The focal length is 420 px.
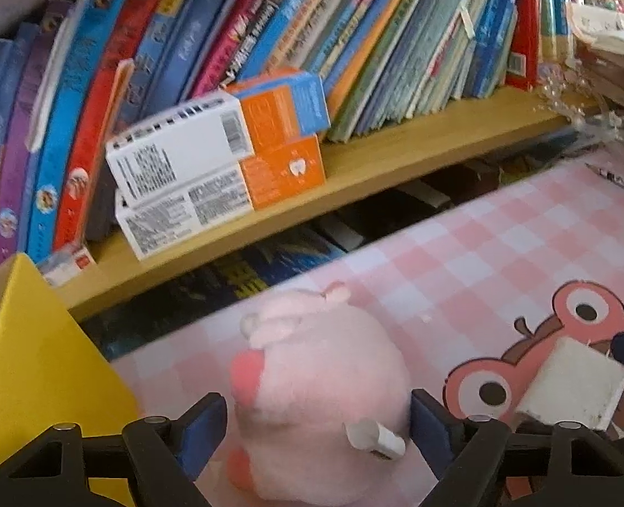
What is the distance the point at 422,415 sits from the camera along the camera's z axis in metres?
0.121

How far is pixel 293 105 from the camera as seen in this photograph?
0.258 metres

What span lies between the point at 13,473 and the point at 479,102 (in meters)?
0.445

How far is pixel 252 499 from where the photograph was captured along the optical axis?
0.166m

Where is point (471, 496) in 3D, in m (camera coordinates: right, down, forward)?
(0.029, 0.043, 0.061)

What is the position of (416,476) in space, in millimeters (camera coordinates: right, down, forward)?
(47, 98, 161)

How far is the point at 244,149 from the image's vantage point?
260 mm

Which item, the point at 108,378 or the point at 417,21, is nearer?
the point at 108,378

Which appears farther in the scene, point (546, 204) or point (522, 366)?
point (546, 204)

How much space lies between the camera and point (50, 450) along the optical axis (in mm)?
74

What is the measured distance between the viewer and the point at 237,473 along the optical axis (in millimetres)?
174

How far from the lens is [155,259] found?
10.52 inches

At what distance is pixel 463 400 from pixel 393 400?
0.088m

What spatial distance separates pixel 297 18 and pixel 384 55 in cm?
8.3

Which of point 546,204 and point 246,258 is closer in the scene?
point 546,204

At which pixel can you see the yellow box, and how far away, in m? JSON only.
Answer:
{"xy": [38, 361], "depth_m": 0.131}

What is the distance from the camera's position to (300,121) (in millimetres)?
266

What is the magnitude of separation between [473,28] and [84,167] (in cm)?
36.5

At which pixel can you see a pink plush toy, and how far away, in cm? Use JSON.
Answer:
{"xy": [315, 388], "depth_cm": 11.2}
